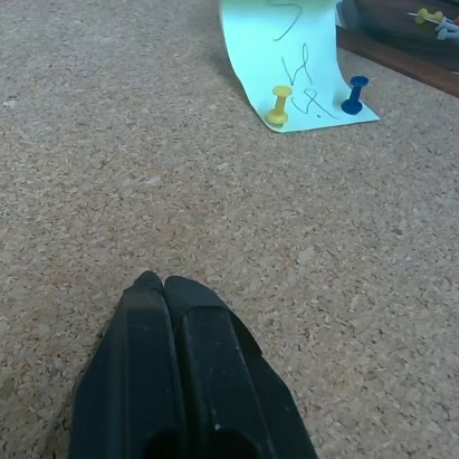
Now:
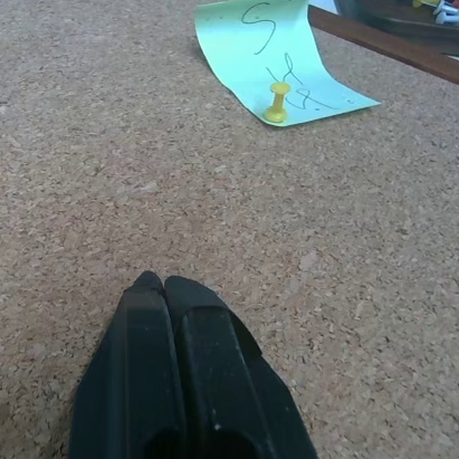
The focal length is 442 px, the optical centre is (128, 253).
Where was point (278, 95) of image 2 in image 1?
[280, 98]
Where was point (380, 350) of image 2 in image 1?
[373, 341]
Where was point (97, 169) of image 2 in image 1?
[103, 162]
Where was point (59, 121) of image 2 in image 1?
[67, 116]
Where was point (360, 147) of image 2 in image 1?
[358, 151]
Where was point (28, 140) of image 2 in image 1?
[36, 132]
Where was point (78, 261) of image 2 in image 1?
[83, 248]
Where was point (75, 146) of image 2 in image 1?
[82, 140]
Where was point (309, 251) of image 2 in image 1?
[307, 247]
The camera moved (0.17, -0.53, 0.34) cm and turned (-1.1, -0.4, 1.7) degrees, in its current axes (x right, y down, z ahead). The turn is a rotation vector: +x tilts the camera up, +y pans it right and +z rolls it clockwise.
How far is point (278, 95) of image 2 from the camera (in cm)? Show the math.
Match in image 1: (280, 98)
Lens distortion: small
Corrected for the turn = (280, 98) rotated by (1.1, 0.4, -1.7) degrees = (280, 83)
Parallax in y = 83 - 95 = -12 px
Pixels from centre = 83 - 253 = -170 px
Depth = (focal length * move down - pixels from centre * move ahead) / parallax = (442 * (-0.53) - (-170) * 0.34) / (-12) = (-234.26 - (-57.8)) / (-12) = -176.46 / (-12) = 14.7 cm
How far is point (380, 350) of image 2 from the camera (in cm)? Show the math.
Match in image 1: (373, 341)
Lens distortion: small
Corrected for the turn = (373, 341) rotated by (1.1, 0.4, -1.7) degrees = (379, 325)
Parallax in y = 325 - 350 = -25 px
Pixels from centre = 325 - 253 = 72 px
Depth = (focal length * move down - pixels from centre * move ahead) / parallax = (442 * (-0.53) - 72 * 0.34) / (-25) = (-234.26 - 24.48) / (-25) = -258.74 / (-25) = 10.3 cm
